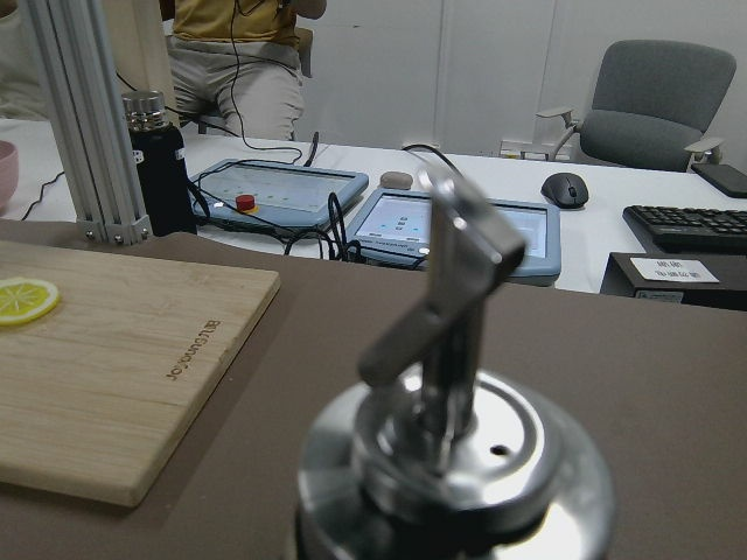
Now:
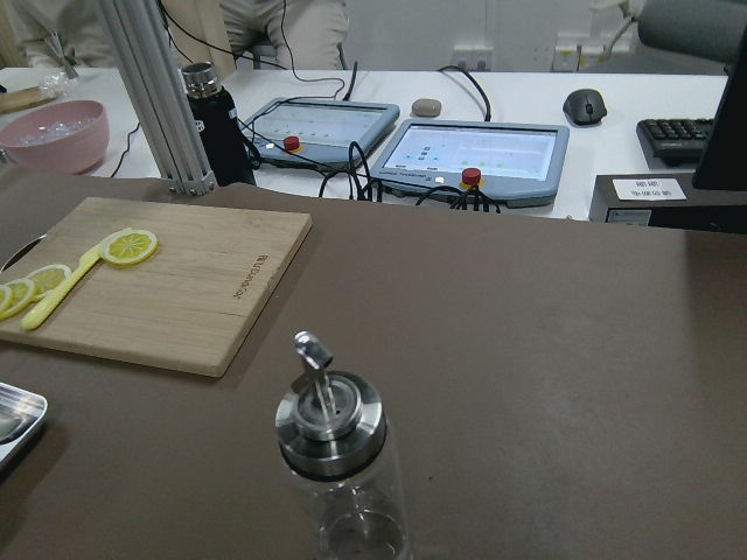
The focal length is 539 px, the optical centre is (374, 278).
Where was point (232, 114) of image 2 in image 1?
[180, 155]
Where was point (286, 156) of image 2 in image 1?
[238, 217]
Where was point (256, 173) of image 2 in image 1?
[199, 233]
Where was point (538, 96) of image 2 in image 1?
[512, 178]
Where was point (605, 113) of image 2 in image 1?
[587, 198]
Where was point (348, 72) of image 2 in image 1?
[306, 144]
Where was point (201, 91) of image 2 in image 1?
[143, 122]
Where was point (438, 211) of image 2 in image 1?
hidden
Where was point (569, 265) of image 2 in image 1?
[625, 349]
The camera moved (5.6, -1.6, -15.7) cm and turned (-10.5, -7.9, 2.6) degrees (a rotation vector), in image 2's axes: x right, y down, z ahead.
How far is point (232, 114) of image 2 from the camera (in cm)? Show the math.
In image 1: (180, 155)
Lens distortion: small
With the camera's turn undone = (180, 155) rotated by (10.5, 7.9, -2.6) degrees = (244, 60)
Parallax in y = 60 − 114 = -54 px
Pixels from centre = 60 − 278 = -218 px
Depth = (focal length × move down − pixels from centre × move ahead) / parallax = (539 × (-1.6) − (-218) × (-15.7)) / (-54) = (-862.4 − 3422.6) / (-54) = -4285 / (-54) = 79.4 cm
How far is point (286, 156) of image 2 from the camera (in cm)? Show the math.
In image 1: (238, 217)
Lens distortion: small
With the camera's turn undone = (238, 217) rotated by (10.5, 7.9, -2.6) degrees = (307, 121)
Parallax in y = 121 − 156 = -35 px
Pixels from centre = 121 − 278 = -157 px
Depth = (focal length × move down − pixels from centre × move ahead) / parallax = (539 × (-1.6) − (-157) × (-15.7)) / (-35) = (-862.4 − 2464.9) / (-35) = -3327.3 / (-35) = 95.1 cm
